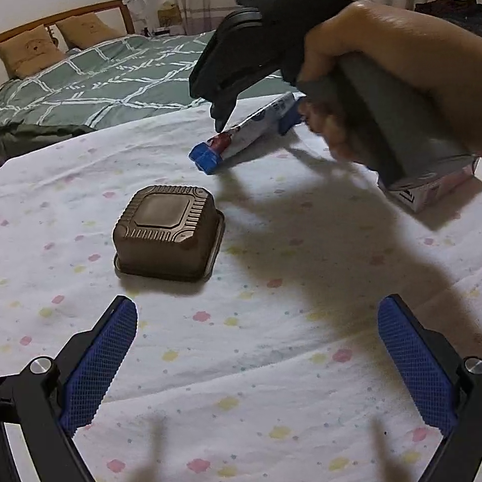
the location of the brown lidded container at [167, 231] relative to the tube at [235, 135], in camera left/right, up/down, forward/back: 1.4 in left, 3.3 in down and 4.0 in back
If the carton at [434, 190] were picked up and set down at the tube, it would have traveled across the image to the left.
